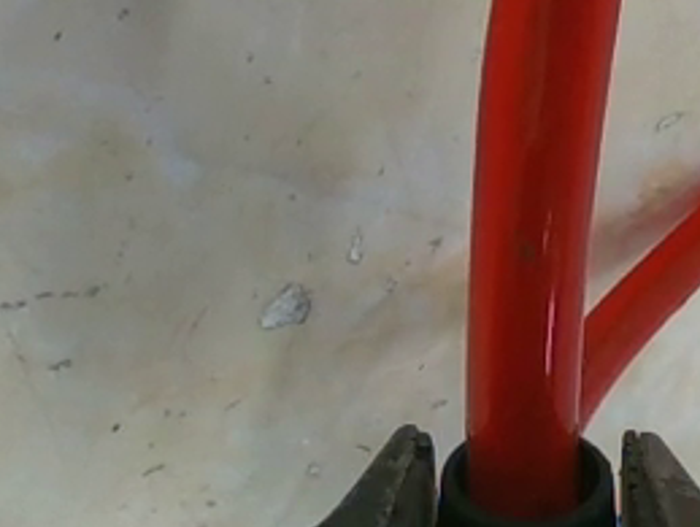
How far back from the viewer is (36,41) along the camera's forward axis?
0.134 meters

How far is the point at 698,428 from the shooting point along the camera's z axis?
10.78 inches

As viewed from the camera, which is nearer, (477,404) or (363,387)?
(477,404)

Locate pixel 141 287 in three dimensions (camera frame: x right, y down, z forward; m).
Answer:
(-0.029, 0.004, 0.159)

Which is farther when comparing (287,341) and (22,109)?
(287,341)

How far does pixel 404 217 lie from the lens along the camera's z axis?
179mm

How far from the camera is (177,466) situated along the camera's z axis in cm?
18.0

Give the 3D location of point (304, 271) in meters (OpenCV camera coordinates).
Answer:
(-0.007, 0.001, 0.174)

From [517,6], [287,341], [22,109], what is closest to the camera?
[517,6]

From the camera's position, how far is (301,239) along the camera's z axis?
170mm

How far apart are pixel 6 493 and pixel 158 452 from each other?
2.3 cm

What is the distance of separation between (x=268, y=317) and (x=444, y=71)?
48mm

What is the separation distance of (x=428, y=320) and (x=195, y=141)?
62 mm

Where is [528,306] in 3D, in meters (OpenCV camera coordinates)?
(0.019, 0.005, 0.111)

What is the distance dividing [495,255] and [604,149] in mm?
95

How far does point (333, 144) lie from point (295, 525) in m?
0.079

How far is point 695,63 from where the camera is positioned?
19.9cm

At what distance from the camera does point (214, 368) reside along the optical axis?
0.174 metres

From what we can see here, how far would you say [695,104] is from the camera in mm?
205

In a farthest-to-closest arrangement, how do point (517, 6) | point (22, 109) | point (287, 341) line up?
point (287, 341), point (22, 109), point (517, 6)

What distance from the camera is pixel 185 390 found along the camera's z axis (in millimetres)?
173
